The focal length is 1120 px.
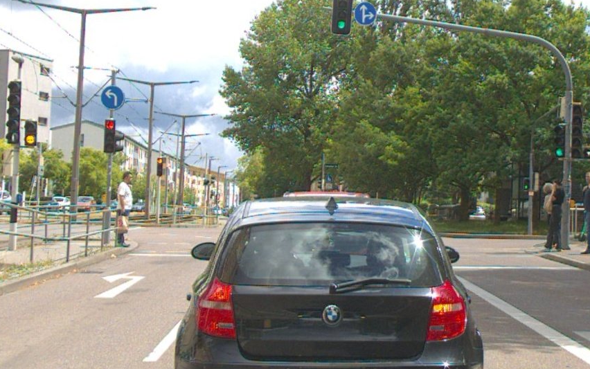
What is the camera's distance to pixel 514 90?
2205 inches

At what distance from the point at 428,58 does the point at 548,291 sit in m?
43.8

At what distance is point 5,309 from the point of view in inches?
540

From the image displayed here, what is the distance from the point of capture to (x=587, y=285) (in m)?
18.3

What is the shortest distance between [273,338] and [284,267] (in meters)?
0.65

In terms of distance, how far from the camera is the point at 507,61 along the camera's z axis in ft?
187

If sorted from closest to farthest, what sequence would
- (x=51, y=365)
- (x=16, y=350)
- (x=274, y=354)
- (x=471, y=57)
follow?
(x=274, y=354) → (x=51, y=365) → (x=16, y=350) → (x=471, y=57)

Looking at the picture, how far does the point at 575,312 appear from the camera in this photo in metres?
14.1

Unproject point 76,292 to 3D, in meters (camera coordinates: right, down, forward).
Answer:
(-3.09, 1.46, 16.07)

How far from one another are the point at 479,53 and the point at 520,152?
5757 millimetres

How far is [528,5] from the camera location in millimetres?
57763

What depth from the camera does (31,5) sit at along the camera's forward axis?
173 feet

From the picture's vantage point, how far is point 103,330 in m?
11.8

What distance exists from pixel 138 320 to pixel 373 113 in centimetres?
6518

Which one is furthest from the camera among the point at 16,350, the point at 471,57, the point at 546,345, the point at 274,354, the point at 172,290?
the point at 471,57

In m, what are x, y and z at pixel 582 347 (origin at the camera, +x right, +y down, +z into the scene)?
(2.82, 1.53, 10.86)

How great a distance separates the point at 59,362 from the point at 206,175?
56.6 metres

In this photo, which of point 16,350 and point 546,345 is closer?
point 16,350

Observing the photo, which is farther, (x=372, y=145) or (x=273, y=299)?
(x=372, y=145)

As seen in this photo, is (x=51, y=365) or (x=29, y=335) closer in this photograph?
(x=51, y=365)

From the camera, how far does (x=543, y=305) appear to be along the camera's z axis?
14988mm

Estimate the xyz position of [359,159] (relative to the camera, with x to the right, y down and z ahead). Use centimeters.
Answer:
(406, -148, 6960)

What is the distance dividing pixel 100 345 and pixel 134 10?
43.6 m
